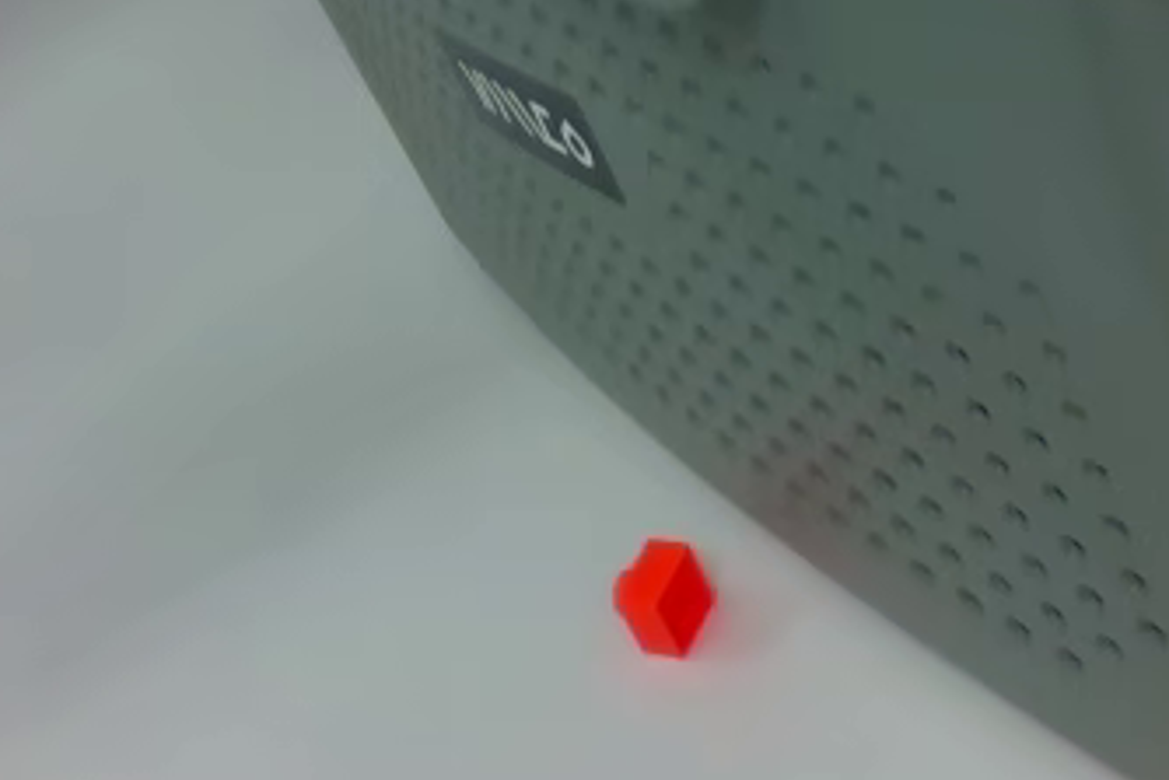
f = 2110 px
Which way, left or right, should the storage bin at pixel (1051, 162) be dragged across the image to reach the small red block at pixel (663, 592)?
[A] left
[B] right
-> A
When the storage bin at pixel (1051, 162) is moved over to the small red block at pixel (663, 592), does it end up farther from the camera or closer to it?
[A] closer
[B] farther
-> B
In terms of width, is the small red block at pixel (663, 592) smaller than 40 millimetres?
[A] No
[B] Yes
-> B
